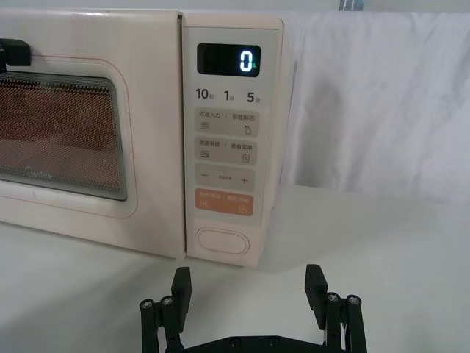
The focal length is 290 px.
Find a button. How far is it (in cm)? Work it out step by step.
Position in the image: (222, 240)
Endpoints: (196, 236), (249, 245)
Size in the image = sqrt((249 - 196)**2 + (245 - 236)**2) = 54 px
Physical size ~ 5.7 cm
Depth = focal length * physical size / size in the image = 290 * 5.7 / 54 = 30.6 cm
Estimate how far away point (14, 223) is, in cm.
36.5
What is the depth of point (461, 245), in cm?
39.3
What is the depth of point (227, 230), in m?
0.297
